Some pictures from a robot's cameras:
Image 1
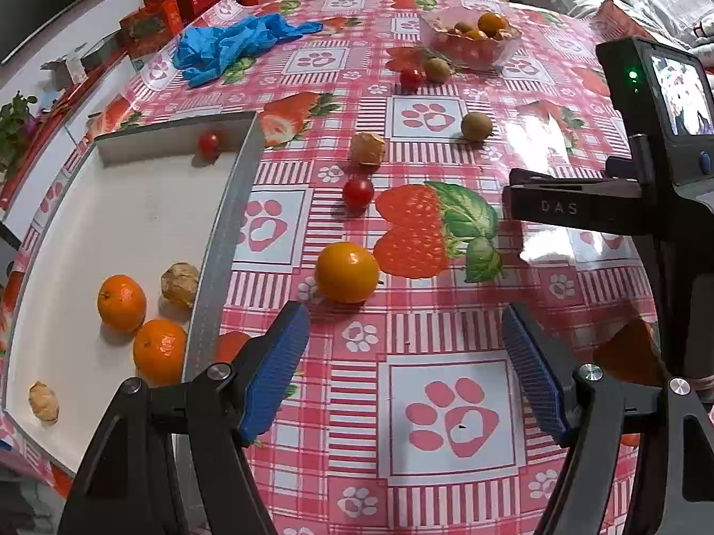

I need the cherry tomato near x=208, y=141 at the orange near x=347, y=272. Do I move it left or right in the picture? Right.
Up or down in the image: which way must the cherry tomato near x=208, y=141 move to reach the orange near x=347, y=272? Down.
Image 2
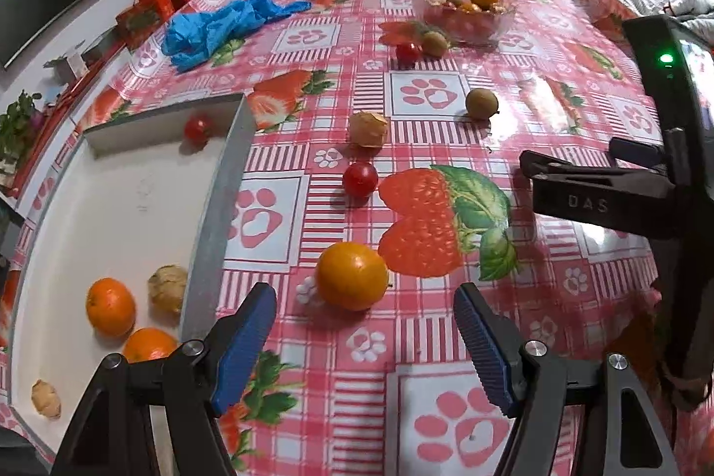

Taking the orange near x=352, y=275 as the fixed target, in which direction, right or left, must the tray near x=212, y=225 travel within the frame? Right.
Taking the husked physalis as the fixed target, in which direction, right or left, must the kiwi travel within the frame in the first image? Left.
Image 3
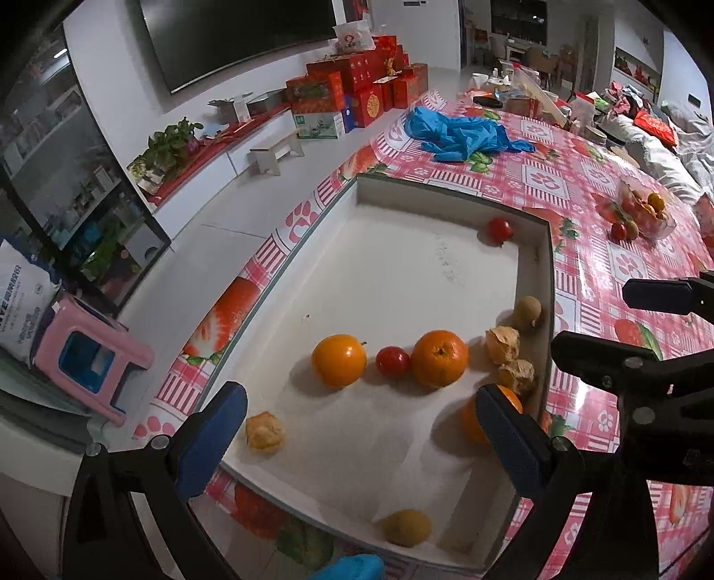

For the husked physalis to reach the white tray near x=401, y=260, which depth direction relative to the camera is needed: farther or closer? Farther.
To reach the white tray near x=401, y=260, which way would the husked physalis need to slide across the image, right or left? Right.
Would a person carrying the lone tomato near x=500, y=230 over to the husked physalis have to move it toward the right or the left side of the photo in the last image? Left.
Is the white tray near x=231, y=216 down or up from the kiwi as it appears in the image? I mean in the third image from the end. Down.
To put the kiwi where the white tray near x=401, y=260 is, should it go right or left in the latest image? Left.
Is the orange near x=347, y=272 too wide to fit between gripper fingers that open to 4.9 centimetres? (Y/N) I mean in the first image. N.
